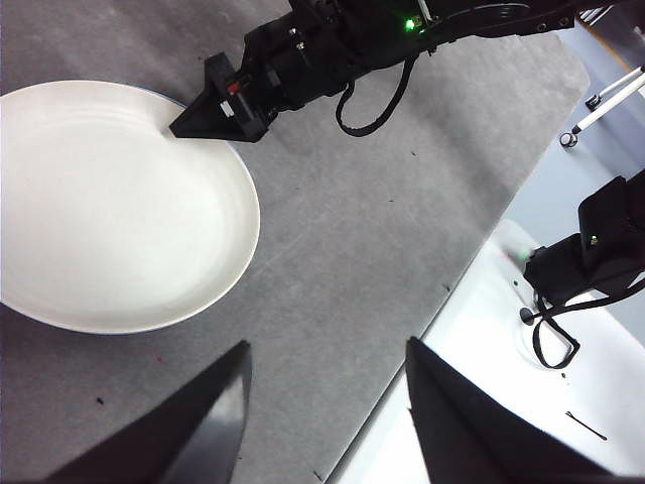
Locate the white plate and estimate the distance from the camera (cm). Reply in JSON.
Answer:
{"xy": [112, 213], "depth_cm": 32.6}

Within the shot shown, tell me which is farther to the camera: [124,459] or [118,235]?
[118,235]

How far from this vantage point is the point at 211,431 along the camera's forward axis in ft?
0.297

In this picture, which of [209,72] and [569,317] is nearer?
[209,72]

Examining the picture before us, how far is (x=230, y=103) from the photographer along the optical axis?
335 millimetres

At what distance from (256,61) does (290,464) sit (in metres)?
0.290

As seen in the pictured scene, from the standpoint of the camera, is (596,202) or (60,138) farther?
(596,202)

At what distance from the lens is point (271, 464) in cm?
32.1

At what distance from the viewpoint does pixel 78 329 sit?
0.873ft

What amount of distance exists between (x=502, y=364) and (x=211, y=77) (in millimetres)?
370

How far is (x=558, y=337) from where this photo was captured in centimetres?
50.5

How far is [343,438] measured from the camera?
0.352 m

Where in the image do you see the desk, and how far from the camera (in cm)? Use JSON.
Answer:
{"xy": [384, 221], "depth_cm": 46.3}

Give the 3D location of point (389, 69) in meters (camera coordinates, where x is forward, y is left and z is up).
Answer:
(0.570, -0.074, 0.216)

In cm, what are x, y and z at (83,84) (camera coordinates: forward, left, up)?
(32.6, 17.5, 11.2)

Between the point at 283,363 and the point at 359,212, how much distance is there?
6.69 inches

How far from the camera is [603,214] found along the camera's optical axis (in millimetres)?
447

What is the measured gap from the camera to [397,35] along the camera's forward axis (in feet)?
0.954

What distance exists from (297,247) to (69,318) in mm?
185
